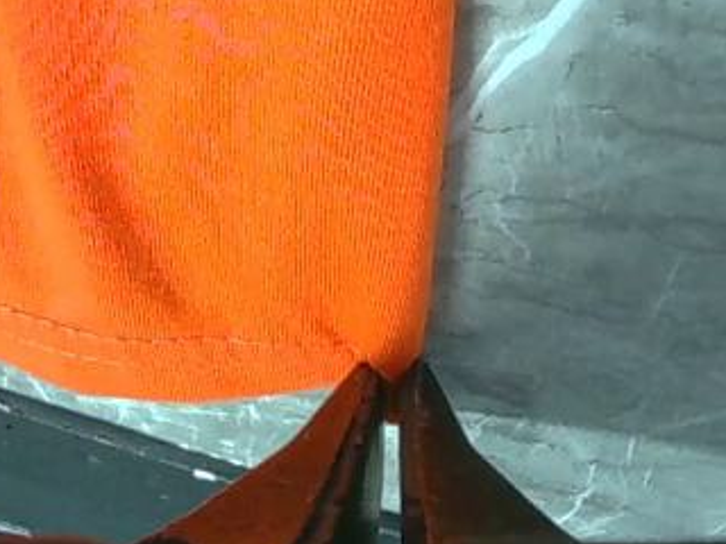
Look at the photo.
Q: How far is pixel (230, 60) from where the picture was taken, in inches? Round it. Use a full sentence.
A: In this image, the depth of pixel (230, 60) is roughly 4 inches.
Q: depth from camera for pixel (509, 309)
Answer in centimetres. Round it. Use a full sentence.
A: From where the picture was taken, pixel (509, 309) is about 13 centimetres away.
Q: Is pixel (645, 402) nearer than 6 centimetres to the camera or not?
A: no
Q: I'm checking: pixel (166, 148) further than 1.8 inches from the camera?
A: yes
